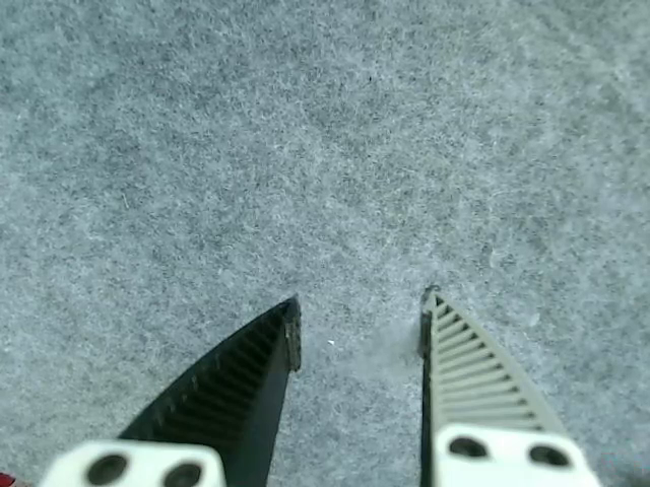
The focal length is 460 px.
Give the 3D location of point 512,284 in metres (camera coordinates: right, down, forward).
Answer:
(0.074, 0.016, 0.182)

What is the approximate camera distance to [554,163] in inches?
6.59

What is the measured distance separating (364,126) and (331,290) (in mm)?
66

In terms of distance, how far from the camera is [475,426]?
0.256 feet

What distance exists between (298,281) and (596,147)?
121mm

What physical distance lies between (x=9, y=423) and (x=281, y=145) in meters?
0.18

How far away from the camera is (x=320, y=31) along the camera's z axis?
0.16 m

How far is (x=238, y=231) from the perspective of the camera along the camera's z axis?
7.09 inches

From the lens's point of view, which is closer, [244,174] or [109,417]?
[244,174]

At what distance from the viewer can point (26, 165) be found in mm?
175

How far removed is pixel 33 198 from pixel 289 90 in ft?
0.35

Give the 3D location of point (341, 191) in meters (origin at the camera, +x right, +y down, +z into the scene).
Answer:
(0.006, -0.020, 0.173)

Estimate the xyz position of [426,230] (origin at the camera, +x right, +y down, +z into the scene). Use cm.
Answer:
(3.9, -0.5, 17.7)

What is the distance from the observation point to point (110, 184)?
17.6cm

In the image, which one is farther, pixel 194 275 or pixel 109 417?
pixel 109 417

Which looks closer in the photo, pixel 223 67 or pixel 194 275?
pixel 223 67

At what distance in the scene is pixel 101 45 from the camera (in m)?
0.16

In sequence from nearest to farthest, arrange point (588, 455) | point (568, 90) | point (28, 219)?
point (568, 90) → point (28, 219) → point (588, 455)

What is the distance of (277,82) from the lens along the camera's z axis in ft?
0.53

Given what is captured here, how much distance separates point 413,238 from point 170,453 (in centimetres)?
12.5

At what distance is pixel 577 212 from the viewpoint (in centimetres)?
17.2

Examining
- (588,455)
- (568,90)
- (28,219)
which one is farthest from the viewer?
(588,455)

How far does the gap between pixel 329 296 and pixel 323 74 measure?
0.09 m
